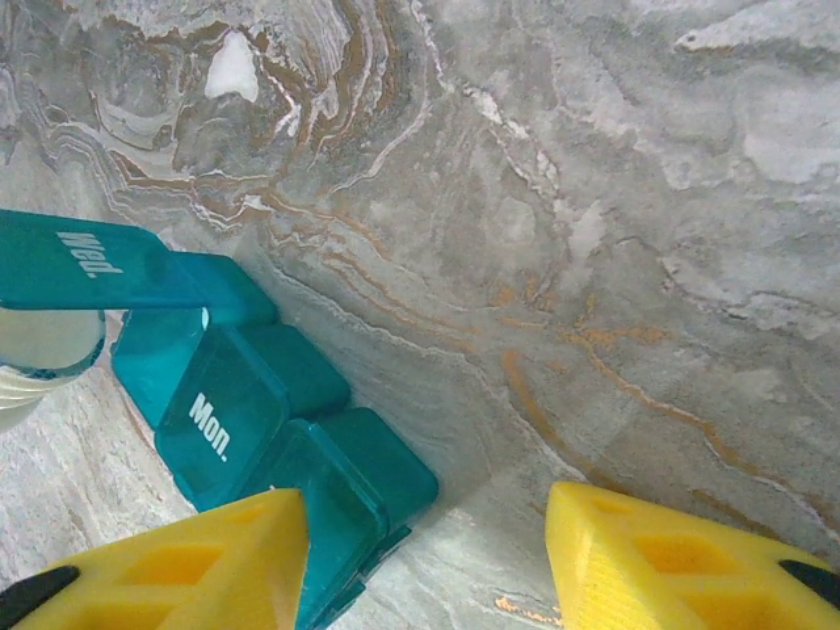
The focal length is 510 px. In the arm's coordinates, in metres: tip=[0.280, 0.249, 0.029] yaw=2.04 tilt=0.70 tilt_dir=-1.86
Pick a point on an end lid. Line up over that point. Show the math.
End lid: at (79, 256)
Spot straight below the gripper: (462, 488)
Gap right in the picture: about -0.060 m
Gap up in the picture: about 0.048 m
Picture right, in the arm's axes = (cos(yaw), sin(yaw)) = (cos(2.04), sin(2.04)) = (-0.452, 0.892)
Picture up, in the arm's axes = (-sin(yaw), cos(yaw)) = (-0.892, -0.452)
Move = gap right * picture right + gap up * picture up = -0.060 * (-0.452, 0.892) + 0.048 * (-0.892, -0.452) = (-0.016, -0.075) m
Goal = tip + move = (0.280, 0.249) + (-0.016, -0.075) = (0.264, 0.174) m
Length of the move = sqrt((-0.016)^2 + (-0.075)^2) = 0.077 m
Already lined up (within 0.02 m)? 0.077 >= 0.02, so no
